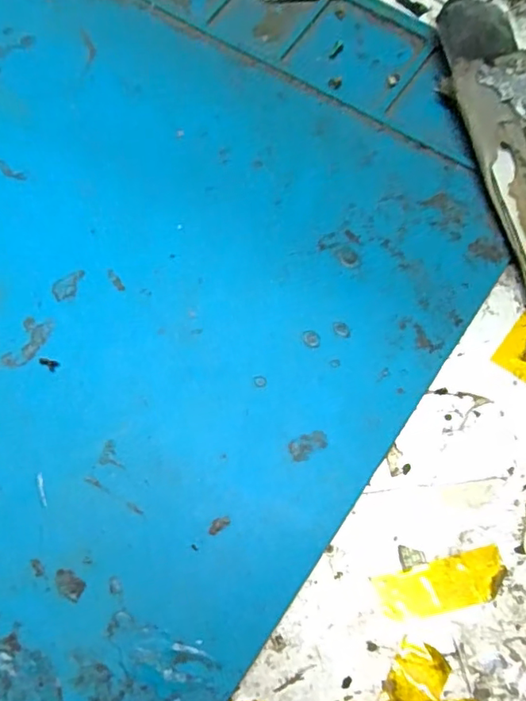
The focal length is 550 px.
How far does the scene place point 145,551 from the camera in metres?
0.103

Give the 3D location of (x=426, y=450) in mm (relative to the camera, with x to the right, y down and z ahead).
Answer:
(34, 22, 114)

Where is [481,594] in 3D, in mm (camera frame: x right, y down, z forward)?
(43, 48, 100)

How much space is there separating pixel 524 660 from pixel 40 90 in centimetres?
17.7

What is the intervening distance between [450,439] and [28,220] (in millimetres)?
112

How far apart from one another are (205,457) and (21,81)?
11.6 cm

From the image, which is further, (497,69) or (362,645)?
(497,69)

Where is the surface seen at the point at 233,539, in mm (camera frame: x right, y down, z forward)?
(-6, 38, 103)

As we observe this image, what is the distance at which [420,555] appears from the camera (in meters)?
0.104

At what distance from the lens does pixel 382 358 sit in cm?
12.2

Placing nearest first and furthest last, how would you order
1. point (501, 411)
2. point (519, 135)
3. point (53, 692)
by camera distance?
point (53, 692) → point (501, 411) → point (519, 135)

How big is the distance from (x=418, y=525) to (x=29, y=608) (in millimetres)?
78

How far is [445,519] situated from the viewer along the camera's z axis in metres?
0.107

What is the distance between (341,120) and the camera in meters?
0.151

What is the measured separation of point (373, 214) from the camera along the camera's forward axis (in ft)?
0.456

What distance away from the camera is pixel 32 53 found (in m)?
0.164

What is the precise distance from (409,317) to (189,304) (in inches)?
1.96

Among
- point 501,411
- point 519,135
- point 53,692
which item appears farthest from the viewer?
point 519,135

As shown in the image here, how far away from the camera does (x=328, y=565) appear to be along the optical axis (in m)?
0.103

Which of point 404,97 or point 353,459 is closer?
point 353,459

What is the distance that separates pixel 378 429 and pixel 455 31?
107mm

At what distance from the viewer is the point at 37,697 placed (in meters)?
0.090
